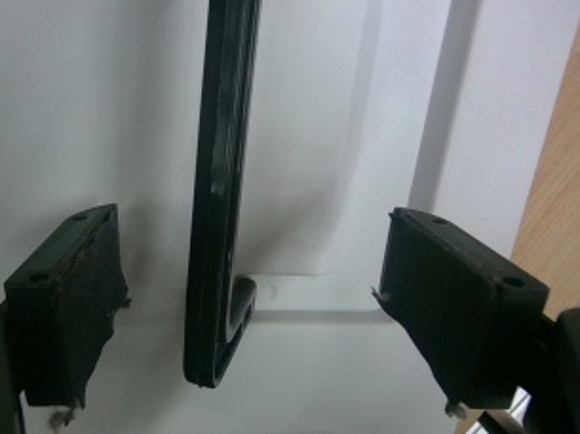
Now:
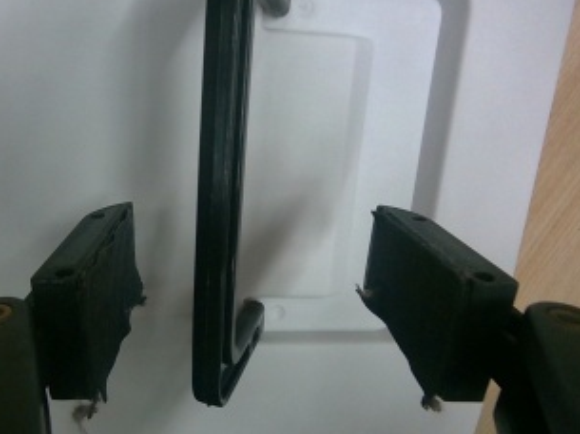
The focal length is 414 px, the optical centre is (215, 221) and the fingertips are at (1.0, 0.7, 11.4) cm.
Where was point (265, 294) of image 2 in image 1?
[256, 271]
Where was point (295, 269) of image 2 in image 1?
[289, 246]
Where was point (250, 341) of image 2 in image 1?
[242, 320]
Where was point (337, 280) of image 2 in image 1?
[332, 258]
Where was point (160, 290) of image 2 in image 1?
[146, 265]
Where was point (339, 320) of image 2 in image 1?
[335, 300]
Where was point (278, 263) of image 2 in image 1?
[272, 242]
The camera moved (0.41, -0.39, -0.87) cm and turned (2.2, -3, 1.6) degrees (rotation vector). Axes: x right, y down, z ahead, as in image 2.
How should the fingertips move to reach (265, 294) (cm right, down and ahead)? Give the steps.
Match in image 1: (256, 271)
Lens distortion: small
With the camera's turn undone = (256, 271) rotated by (-2.2, 3, -1.6) degrees = (280, 286)
Disparity in x = 280 - 265 = 15 px
Pixels from centre = 280 - 215 = 65 px
Depth = (focal length * move right - pixels from centre * move ahead) / disparity = (414 * 0.41 - 65 * (-0.87)) / 15 = (169.74 - (-56.55)) / 15 = 226.29 / 15 = 15.1 cm
Right of the camera = (x - centre x) * depth / focal length = (265 - 215) * 15.1 / 414 = 1.8 cm
Down from the camera = (y - centre y) * depth / focal length = (294 - 221) * 15.1 / 414 = 2.7 cm
Offset = (right, down, depth) - fingertips = (1.8, 2.7, 15.1) - (1.0, 0.7, 11.4) = (0.8, 2.0, 3.7) cm
Between the fingers? no
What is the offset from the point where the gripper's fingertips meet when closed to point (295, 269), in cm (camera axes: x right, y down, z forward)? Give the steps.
Match in image 1: (289, 246)
Lens distortion: small
With the camera's turn undone = (289, 246) rotated by (-2.2, 3, -1.6) degrees = (313, 260)
Disparity in x = 313 - 295 = 18 px
Pixels from centre = 313 - 215 = 98 px
Depth = (focal length * move right - pixels from centre * move ahead) / disparity = (414 * 0.41 - 98 * (-0.87)) / 18 = (169.74 - (-85.26)) / 18 = 255 / 18 = 14.2 cm
Right of the camera = (x - centre x) * depth / focal length = (295 - 215) * 14.2 / 414 = 2.7 cm
Down from the camera = (y - centre y) * depth / focal length = (269 - 221) * 14.2 / 414 = 1.6 cm
Offset = (right, down, depth) - fingertips = (2.7, 1.6, 14.2) - (1.0, 0.7, 11.4) = (1.7, 0.9, 2.8) cm
Between the fingers? no
